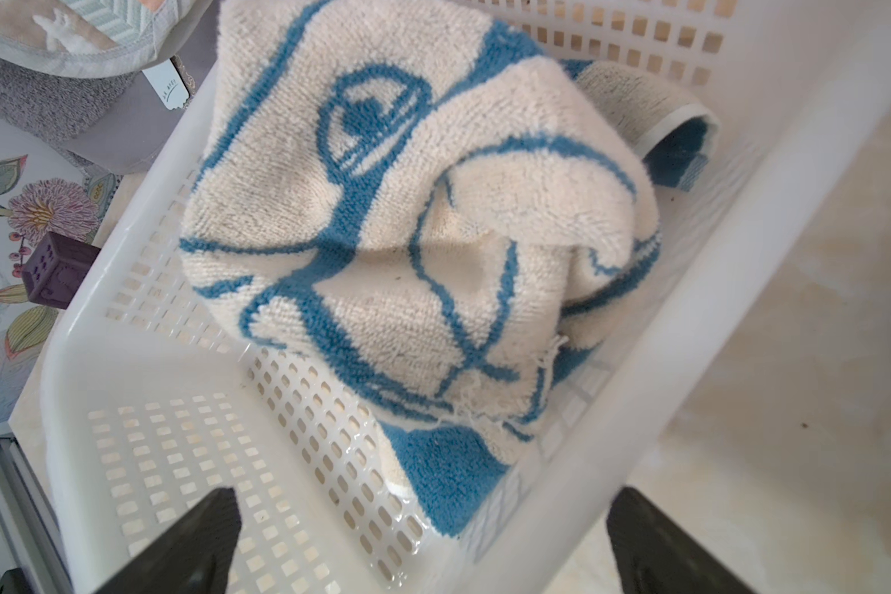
to reach the white basket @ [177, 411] do the jaws go right? Answer: no
How far is the blue-and-white DORAEMON towel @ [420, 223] from the end effector fingertips? Answer: 0.079 m in a straight line.
Measured only along the gripper's pointing direction, how far away from the fingertips is the white basket? Answer: 0.134 m from the fingertips.
